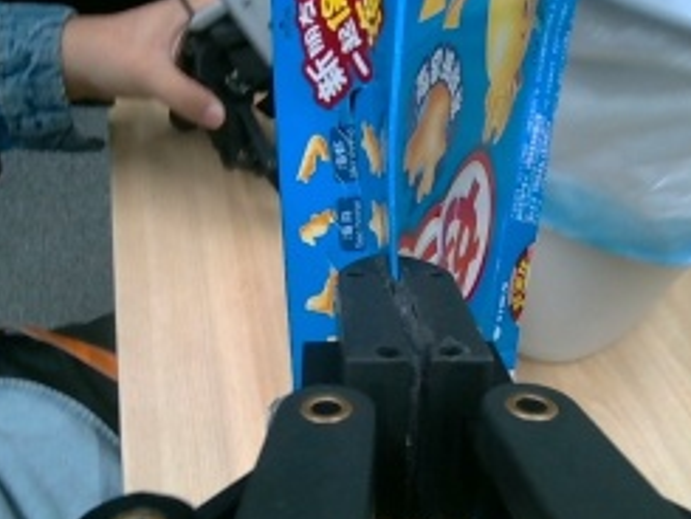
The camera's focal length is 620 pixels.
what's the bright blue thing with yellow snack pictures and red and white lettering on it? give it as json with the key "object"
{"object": "snack box"}
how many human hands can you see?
just one
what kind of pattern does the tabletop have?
light wood grain
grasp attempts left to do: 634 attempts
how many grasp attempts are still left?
there are 634 attempts left.
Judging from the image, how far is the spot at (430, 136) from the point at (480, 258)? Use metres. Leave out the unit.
0.043
